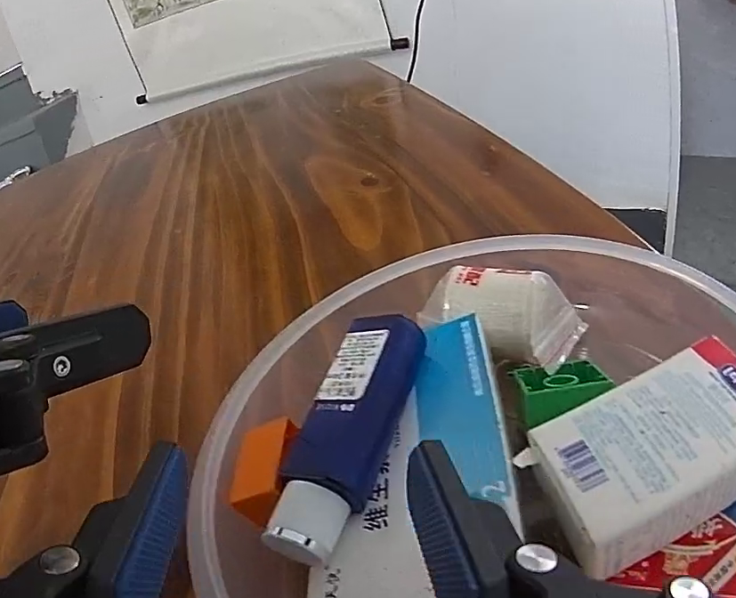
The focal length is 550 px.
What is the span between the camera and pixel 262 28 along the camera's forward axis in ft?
4.048

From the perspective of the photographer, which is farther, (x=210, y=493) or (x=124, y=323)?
(x=210, y=493)

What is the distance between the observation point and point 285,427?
179mm

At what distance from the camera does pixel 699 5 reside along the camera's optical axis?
61.04 inches

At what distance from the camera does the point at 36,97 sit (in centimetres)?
151.0

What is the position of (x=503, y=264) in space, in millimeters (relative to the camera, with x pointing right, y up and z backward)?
(63, 16, -249)

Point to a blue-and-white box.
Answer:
[462,410]

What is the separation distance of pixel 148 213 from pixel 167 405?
27.5cm

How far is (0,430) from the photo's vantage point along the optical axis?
79mm

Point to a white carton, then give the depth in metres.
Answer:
(662, 455), 0.130 metres

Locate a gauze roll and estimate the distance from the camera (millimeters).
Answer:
[493, 303], 213 millimeters

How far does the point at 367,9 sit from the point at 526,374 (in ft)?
3.871

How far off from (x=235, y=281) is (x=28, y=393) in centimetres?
25.9

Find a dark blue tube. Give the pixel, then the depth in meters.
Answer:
(351, 410), 0.165 meters

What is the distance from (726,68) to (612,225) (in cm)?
202.8

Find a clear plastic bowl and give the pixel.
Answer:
(216, 508)

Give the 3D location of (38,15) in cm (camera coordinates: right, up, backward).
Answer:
(-98.2, 89.9, -130.8)

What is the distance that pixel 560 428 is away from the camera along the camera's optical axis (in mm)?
152

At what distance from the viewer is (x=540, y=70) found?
3.740 feet

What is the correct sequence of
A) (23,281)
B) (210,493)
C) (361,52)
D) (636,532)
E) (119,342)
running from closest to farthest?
(636,532)
(119,342)
(210,493)
(23,281)
(361,52)

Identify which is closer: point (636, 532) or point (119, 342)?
point (636, 532)

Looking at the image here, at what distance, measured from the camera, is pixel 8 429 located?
0.263 ft
